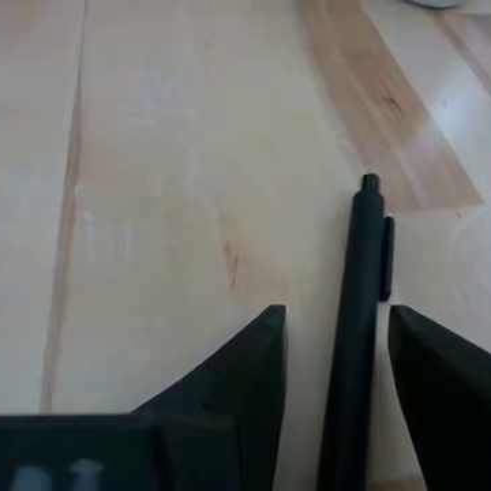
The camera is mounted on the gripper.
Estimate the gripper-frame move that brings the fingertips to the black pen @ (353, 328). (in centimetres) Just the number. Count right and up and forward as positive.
0.4, 0.0, -0.1
